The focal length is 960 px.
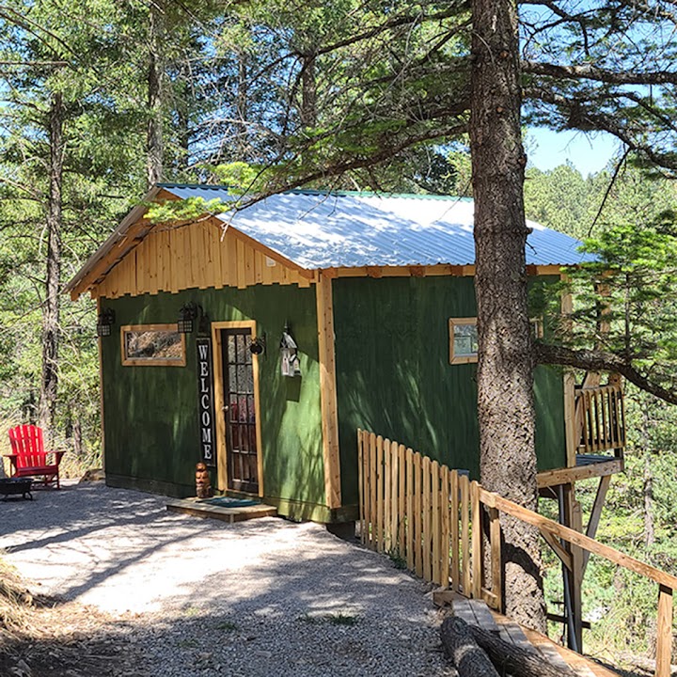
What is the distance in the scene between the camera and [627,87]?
9281 millimetres

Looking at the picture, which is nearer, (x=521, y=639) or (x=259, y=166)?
(x=521, y=639)

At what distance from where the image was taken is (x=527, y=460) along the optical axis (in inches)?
313

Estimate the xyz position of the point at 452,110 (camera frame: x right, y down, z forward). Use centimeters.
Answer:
(100, -199, 838)

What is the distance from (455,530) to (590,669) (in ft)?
6.27

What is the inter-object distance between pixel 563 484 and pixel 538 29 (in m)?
6.80

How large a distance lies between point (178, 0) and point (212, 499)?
5.90 meters

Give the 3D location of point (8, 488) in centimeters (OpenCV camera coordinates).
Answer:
(-427, 194, 1246)

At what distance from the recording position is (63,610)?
7375 mm

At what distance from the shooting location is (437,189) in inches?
1136

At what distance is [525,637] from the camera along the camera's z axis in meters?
6.75

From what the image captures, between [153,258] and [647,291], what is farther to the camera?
[153,258]

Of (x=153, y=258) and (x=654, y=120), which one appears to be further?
(x=153, y=258)

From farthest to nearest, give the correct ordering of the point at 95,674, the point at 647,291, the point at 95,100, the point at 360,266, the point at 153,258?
the point at 95,100 > the point at 153,258 > the point at 360,266 > the point at 647,291 > the point at 95,674

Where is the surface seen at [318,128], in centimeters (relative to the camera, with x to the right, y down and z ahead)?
(-17, -179, 820)

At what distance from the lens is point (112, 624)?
7.05 meters

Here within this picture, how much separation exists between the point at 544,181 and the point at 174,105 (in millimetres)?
62024

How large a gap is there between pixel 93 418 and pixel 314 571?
680 inches

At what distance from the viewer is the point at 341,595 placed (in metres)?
7.82

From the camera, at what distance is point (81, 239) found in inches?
866

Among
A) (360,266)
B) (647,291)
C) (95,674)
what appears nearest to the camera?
(95,674)

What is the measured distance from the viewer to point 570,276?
8.21 metres

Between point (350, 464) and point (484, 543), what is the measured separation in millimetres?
2538
